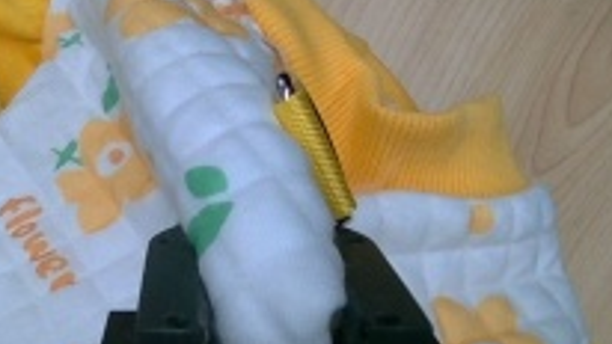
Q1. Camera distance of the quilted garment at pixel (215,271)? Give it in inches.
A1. 3.3 in

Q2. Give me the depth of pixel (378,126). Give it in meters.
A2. 0.133 m

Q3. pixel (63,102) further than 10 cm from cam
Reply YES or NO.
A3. YES

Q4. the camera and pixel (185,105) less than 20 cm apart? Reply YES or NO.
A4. YES

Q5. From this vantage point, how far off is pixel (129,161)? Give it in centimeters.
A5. 12.3 cm

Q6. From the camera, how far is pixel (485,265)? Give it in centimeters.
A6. 13.7 cm

